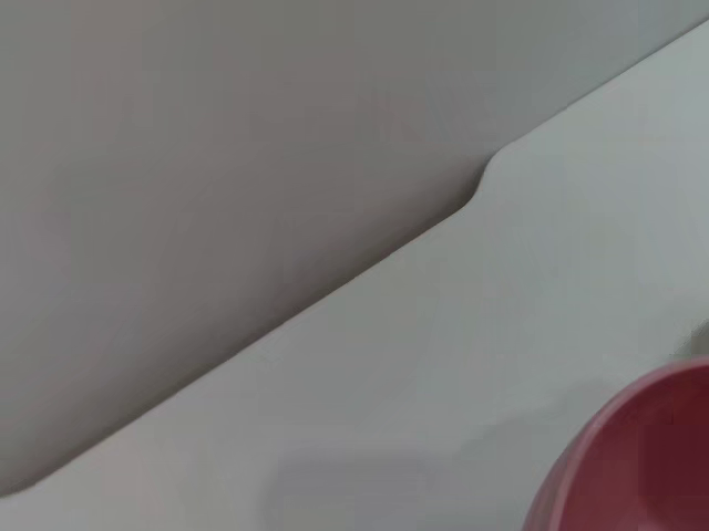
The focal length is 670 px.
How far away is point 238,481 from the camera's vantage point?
1.197 feet

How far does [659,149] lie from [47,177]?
407mm

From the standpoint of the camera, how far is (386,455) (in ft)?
1.204

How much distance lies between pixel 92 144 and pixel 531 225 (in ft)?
0.941

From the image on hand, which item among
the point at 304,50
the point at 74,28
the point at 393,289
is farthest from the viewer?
the point at 393,289

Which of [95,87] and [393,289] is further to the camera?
[393,289]

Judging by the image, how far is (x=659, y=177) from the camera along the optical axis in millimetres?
470

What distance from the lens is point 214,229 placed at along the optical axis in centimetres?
36.7

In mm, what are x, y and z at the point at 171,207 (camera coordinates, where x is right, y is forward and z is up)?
(-88, 337, 30)

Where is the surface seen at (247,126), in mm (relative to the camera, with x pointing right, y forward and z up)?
(-50, 337, 71)

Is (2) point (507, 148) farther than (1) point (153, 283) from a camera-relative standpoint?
Yes

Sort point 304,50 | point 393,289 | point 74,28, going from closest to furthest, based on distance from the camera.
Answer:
point 74,28 → point 304,50 → point 393,289

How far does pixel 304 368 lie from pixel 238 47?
0.619ft

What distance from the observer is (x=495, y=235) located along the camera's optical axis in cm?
45.4

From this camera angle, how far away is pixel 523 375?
1.269 feet

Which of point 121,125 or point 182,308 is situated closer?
point 121,125

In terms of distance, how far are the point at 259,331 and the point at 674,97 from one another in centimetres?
36.0

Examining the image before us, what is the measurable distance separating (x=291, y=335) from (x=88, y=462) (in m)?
0.133

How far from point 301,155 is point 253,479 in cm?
17.9

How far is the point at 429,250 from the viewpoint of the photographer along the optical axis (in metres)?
0.451

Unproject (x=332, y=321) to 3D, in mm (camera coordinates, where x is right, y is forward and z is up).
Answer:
(-9, 422, -33)

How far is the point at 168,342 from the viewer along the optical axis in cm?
39.9

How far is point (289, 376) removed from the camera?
40.1 cm
